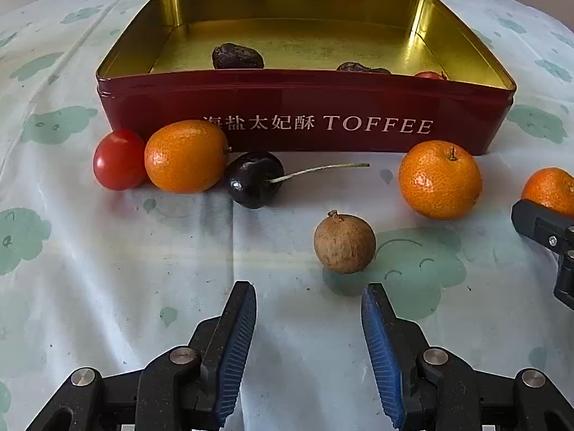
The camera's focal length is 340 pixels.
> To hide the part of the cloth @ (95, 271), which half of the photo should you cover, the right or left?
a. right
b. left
b.
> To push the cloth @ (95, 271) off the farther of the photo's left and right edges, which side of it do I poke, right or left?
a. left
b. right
a.
